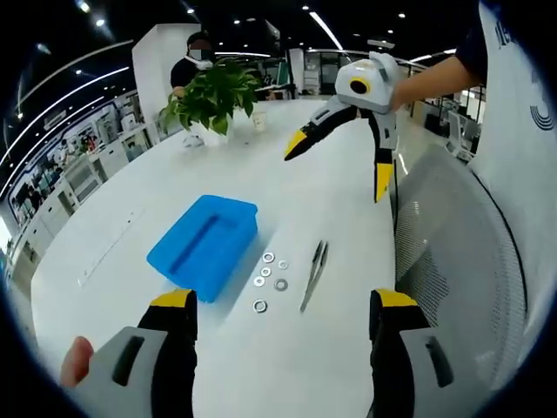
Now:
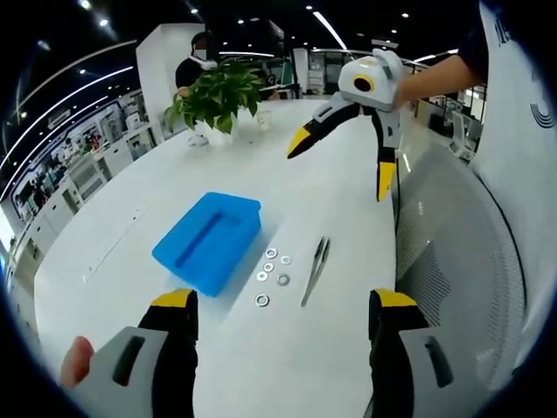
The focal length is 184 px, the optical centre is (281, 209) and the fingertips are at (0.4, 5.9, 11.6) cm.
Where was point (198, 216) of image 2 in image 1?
[194, 219]
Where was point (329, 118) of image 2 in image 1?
[326, 121]
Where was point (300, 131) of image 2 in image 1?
[297, 134]
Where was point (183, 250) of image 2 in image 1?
[178, 254]
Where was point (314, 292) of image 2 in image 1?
[313, 297]
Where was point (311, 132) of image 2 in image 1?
[308, 135]
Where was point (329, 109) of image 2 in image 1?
[326, 112]
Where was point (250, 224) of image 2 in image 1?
[246, 227]
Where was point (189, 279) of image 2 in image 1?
[184, 284]
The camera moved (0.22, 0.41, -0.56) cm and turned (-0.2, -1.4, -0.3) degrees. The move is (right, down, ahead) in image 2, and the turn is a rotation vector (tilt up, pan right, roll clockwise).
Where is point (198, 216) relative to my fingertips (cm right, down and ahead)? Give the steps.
Same point in image 1: (194, 219)
Lens distortion: small
With the camera's turn undone = (194, 219) rotated by (0.2, 1.4, 0.3) degrees = (199, 218)
Disparity in y = 218 - 216 = 2 px, too small to triangulate
Estimated depth ≈ 32.0 cm
Right of the camera ≈ -15.5 cm
Down from the camera ≈ 1.3 cm
From the fingertips = (right, down, depth) - fingertips = (-15.5, 1.3, 32.0) - (0.4, 5.9, 11.6) = (-15.9, -4.6, 20.4) cm
Between the fingers? no
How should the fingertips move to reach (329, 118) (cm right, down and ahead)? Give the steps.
Same point in image 1: (326, 121)
Lens distortion: too large to triangulate
Estimated depth ≈ 23.5 cm
Right of the camera ≈ 6.9 cm
Down from the camera ≈ -13.0 cm
From the fingertips = (right, down, depth) - fingertips = (6.9, -13.0, 23.5) - (0.4, 5.9, 11.6) = (6.5, -18.9, 11.9) cm
Between the fingers? no
